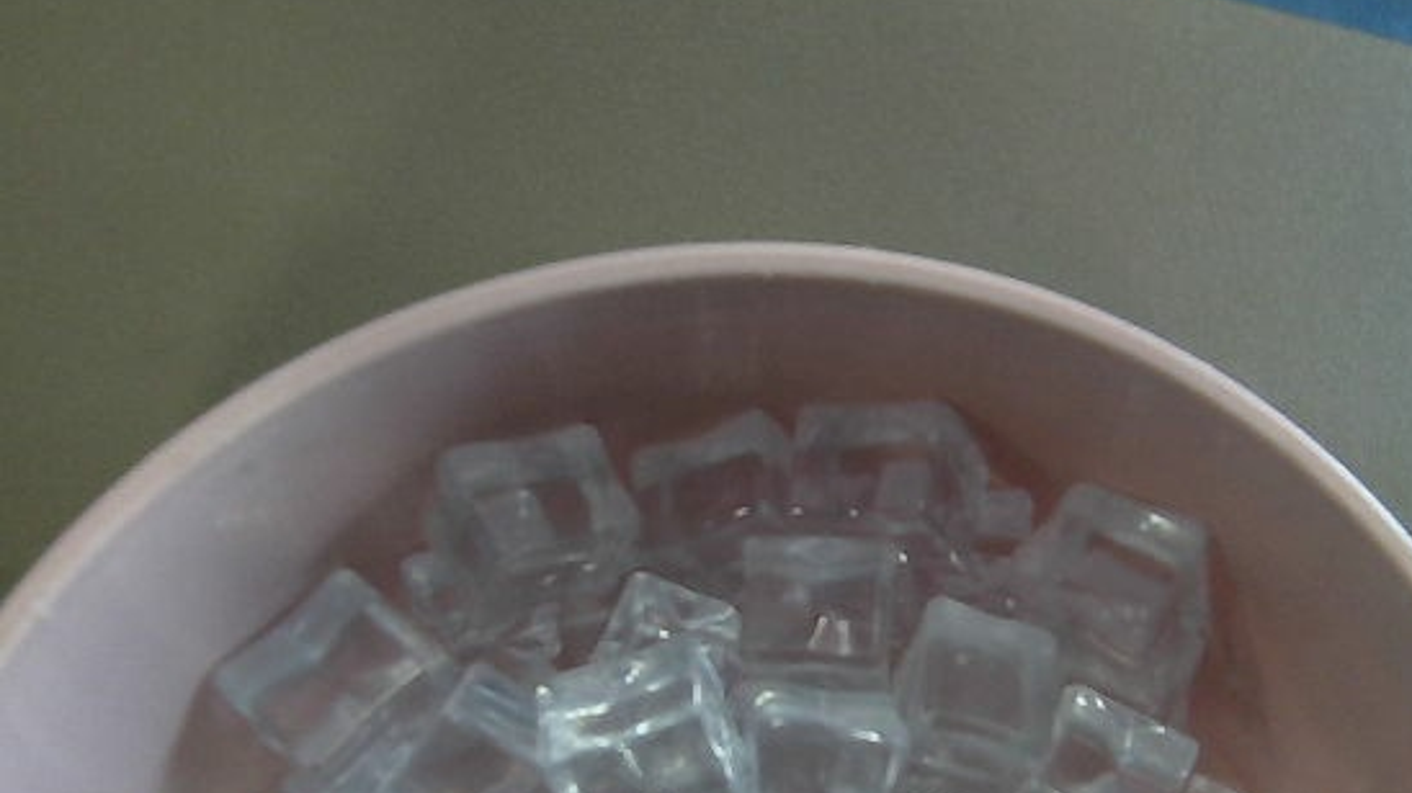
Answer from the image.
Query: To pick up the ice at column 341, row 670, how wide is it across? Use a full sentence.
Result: Width-wise, the ice at column 341, row 670 comes in at 0.026 m.
